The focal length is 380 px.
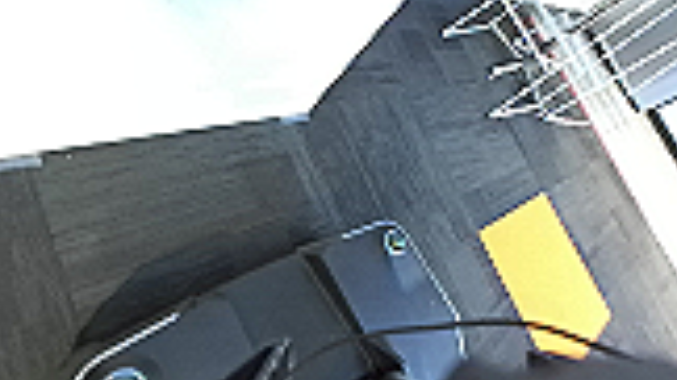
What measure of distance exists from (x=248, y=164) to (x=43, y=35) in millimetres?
553

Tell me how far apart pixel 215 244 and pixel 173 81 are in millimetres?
377

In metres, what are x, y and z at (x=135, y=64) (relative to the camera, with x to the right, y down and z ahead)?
(-0.357, -0.221, 0.662)

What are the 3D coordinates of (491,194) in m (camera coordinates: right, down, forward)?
(0.642, 0.018, 1.578)

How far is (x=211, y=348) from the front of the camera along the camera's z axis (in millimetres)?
546

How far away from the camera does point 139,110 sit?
0.794m

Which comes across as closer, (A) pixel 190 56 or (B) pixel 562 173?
(A) pixel 190 56

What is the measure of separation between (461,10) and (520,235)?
1320 mm

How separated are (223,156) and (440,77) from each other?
1.141 metres

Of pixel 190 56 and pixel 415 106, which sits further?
pixel 415 106

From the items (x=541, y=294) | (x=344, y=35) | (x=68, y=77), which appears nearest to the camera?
(x=68, y=77)

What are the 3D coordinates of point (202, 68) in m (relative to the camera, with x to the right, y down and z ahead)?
(-0.277, -0.247, 0.768)

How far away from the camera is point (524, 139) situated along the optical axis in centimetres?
190.1

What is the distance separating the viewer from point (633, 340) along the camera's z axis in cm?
168.7

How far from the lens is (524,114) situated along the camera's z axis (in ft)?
6.559

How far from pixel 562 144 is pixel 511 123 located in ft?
1.420

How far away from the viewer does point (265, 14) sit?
705 millimetres

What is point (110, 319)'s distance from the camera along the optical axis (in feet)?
2.375

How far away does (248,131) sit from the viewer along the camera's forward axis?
107.3 centimetres

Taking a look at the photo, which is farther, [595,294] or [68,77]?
[595,294]

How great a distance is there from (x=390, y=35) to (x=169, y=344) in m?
1.498

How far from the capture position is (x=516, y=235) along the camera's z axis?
1.542m

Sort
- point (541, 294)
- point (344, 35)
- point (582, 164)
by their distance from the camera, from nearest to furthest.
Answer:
point (344, 35) < point (541, 294) < point (582, 164)
